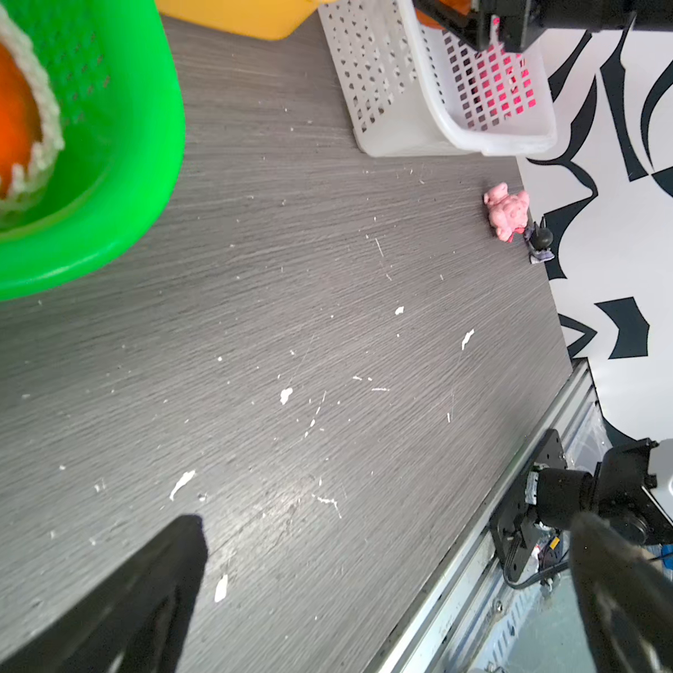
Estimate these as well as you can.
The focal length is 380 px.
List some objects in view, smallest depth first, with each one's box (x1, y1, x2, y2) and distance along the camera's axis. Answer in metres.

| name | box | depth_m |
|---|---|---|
| white plastic basket | [319, 0, 557, 157] | 0.264 |
| pink toy | [484, 183, 530, 242] | 0.482 |

